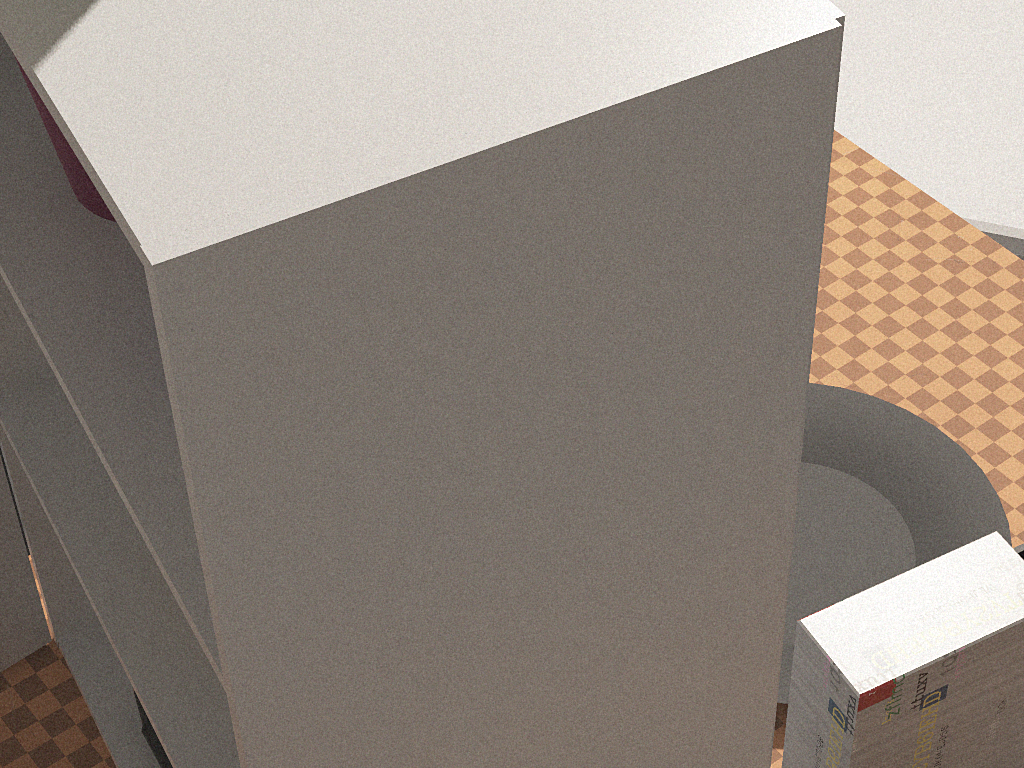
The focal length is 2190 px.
* **the surface at (x=90, y=637) z distance from camera:** 38.8 inches
* **sensor-to-surface at (x=843, y=603) distance:** 30.3 inches
* **straight-line distance the surface at (x=826, y=237) to the surface at (x=990, y=21):** 40.3 inches
* **farther from viewpoint the surface at (x=990, y=21) vs the surface at (x=114, y=238):** the surface at (x=990, y=21)
* **shallower of the surface at (x=622, y=673) and the surface at (x=826, y=237):** the surface at (x=622, y=673)
* **direct distance the surface at (x=348, y=543)–the surface at (x=843, y=603):** 10.5 inches
* **lens-to-surface at (x=348, y=543) distance:** 21.9 inches
